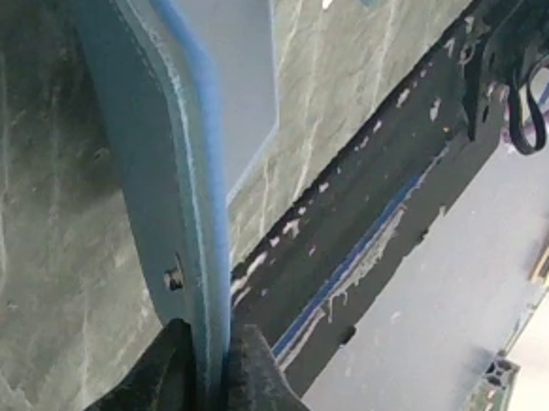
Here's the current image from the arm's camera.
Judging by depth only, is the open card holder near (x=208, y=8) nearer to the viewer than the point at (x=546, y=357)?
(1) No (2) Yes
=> 2
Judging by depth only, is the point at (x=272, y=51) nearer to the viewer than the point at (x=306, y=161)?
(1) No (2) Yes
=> 2
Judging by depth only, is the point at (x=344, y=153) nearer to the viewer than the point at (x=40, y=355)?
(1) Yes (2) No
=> 2
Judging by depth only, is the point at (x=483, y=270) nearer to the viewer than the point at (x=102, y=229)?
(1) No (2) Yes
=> 1
